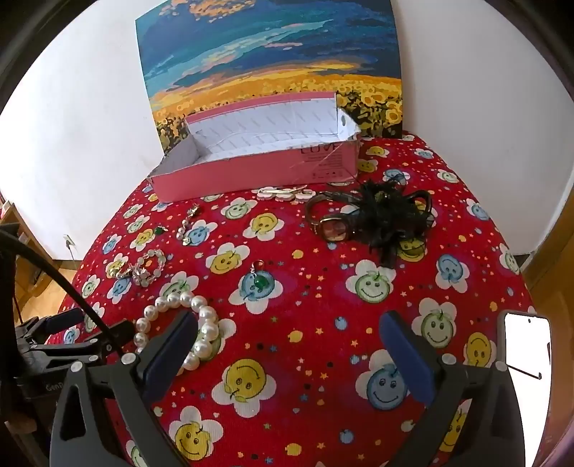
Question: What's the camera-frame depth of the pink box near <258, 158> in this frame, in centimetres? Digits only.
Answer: 22.2

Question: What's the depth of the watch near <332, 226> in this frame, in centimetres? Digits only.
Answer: 18.0

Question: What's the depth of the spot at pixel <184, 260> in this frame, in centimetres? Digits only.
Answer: 19.9

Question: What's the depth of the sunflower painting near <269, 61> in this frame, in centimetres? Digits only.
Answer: 27.0

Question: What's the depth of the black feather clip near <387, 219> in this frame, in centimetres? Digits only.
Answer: 15.2

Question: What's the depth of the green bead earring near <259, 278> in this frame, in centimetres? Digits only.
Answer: 16.9

